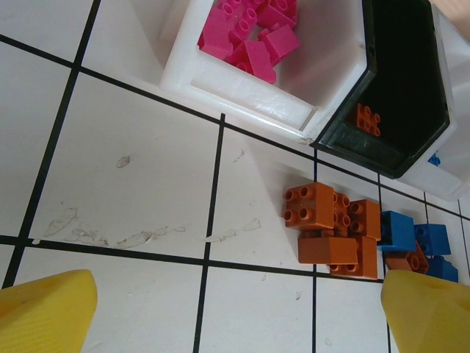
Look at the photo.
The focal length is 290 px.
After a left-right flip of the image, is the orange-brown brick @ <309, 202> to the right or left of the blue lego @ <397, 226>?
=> right
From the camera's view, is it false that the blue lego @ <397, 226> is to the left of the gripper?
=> yes
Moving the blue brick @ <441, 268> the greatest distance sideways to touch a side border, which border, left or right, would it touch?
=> left
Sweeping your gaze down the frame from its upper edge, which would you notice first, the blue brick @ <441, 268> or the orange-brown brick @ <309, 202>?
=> the orange-brown brick
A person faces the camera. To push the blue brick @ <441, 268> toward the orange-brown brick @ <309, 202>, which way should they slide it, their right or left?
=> right
